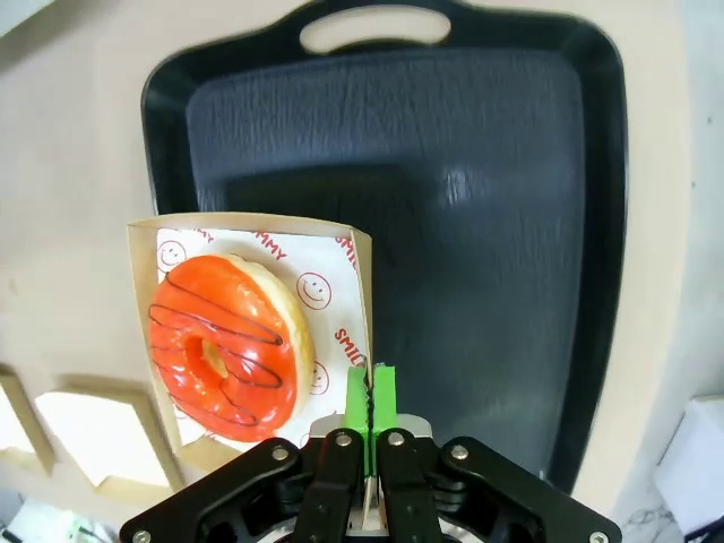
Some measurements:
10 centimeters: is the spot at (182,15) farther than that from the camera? Yes.
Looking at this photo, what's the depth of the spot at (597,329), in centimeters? 24.4 centimeters.
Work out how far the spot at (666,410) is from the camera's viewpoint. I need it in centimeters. 133.5 centimeters.
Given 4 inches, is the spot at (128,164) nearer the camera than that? No.
